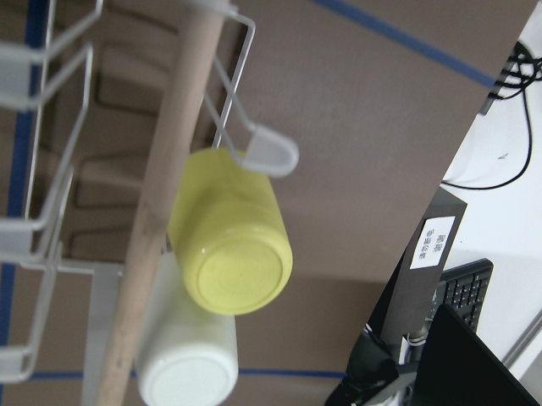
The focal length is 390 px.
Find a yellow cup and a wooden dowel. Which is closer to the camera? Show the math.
Yellow cup: pixel (230, 244), depth ~ 19.0 cm
Wooden dowel: pixel (200, 29), depth ~ 12.7 cm
Compare the depths: 12.7 < 19.0
Closer to the camera: wooden dowel
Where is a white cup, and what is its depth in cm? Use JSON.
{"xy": [187, 365], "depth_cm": 21.7}
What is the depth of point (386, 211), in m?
0.43
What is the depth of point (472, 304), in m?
0.72
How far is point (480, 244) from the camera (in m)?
0.68
